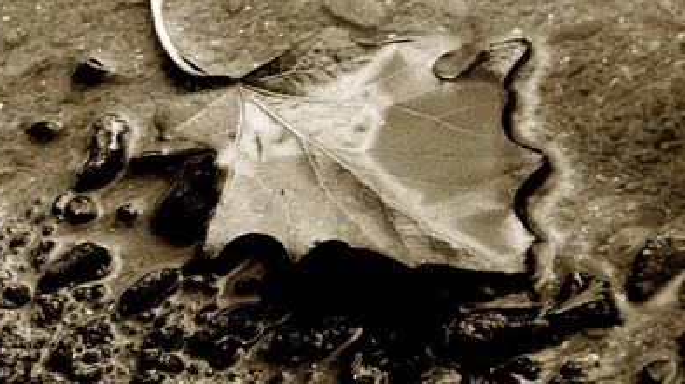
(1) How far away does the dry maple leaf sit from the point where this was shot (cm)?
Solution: 57.4
